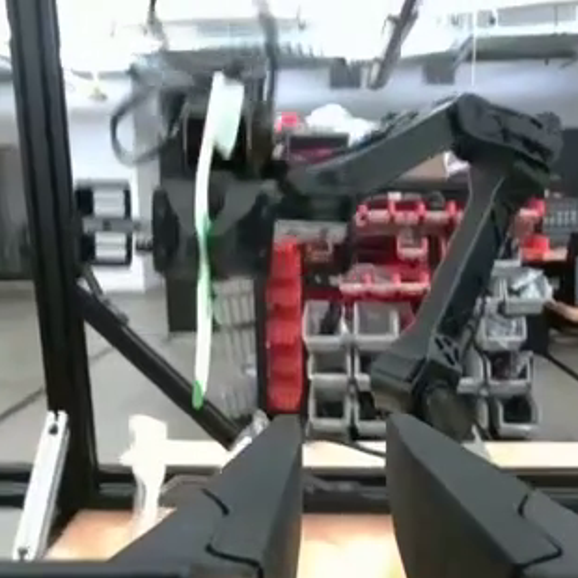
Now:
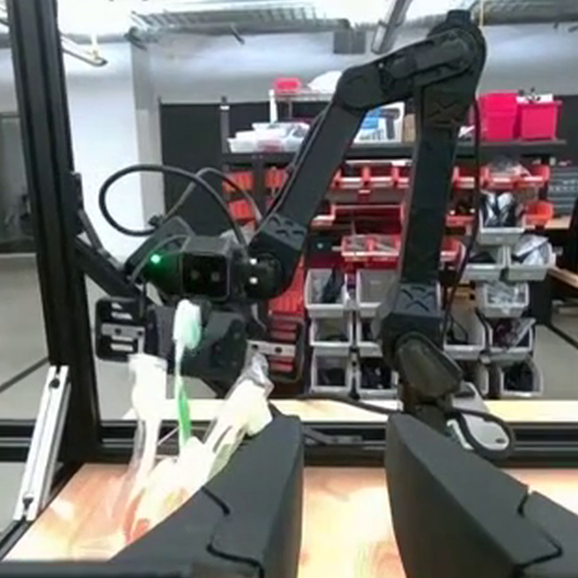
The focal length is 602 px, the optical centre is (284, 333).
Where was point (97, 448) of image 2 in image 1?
[95, 494]
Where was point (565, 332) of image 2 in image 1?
[563, 363]
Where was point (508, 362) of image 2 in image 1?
[506, 395]
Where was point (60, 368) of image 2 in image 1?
[59, 413]
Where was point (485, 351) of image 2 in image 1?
[484, 384]
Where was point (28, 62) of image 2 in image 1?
[32, 113]
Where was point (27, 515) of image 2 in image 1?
hidden
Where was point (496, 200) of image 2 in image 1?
hidden
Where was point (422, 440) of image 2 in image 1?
on the gripper
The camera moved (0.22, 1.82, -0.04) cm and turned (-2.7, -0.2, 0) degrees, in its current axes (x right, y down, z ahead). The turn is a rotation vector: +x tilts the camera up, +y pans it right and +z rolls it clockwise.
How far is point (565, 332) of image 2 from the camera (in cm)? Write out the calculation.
In image 1: (563, 363)
Lens distortion: small
Without the rotation = (563, 363) rotated by (2.7, 0.2, 0) degrees = (565, 335)
Parallax in y = 335 - 332 = 3 px, too small to triangulate
Depth by eye ≈ 389.4 cm
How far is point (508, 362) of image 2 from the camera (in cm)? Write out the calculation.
In image 1: (506, 395)
Lens distortion: small
Without the rotation = (506, 395) rotated by (2.7, 0.2, 0) degrees = (508, 367)
Parallax in y = 367 - 362 = 5 px, too small to triangulate
Depth by eye ≈ 229.9 cm
